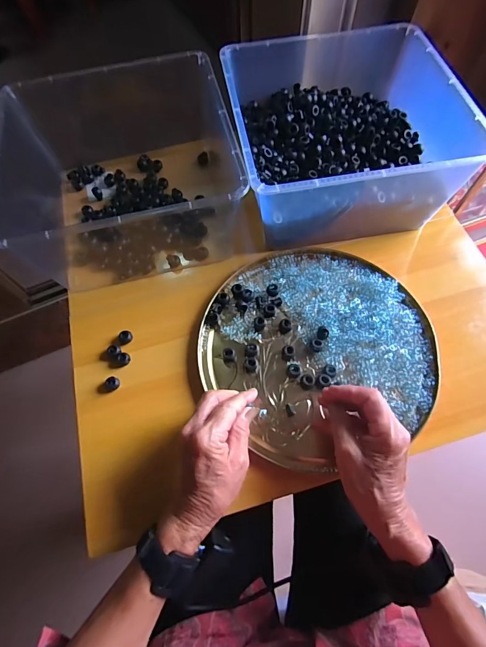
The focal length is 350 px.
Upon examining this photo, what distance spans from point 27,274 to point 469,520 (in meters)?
1.40

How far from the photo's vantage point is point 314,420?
1.354 feet

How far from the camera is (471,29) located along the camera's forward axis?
1.822ft

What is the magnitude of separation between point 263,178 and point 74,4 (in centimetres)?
199.4

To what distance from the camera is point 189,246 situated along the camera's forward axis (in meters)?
0.52

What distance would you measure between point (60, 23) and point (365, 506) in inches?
92.71

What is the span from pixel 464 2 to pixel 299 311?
0.54 meters

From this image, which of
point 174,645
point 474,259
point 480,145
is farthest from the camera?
point 474,259

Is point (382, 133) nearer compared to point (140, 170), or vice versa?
point (382, 133)

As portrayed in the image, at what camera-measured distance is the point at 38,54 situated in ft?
5.39

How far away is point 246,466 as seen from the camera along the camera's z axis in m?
0.34

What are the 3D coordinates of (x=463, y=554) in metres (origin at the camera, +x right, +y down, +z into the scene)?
(0.559, 0.587, 0.887)

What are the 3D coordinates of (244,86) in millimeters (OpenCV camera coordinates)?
(2, -377, 546)

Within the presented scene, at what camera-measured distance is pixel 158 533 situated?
1.037ft

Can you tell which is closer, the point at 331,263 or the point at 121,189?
the point at 331,263

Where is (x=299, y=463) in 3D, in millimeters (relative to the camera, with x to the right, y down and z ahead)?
(65, 161, 400)

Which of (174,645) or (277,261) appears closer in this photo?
(174,645)

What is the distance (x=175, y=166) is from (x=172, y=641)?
25.80 inches

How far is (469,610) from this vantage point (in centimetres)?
29.2

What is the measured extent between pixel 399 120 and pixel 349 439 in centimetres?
50.1

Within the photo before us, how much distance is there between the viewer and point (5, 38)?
4.882 ft

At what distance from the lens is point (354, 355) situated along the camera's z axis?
0.44m

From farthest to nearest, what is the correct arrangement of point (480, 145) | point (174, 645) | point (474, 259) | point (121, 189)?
1. point (121, 189)
2. point (474, 259)
3. point (480, 145)
4. point (174, 645)
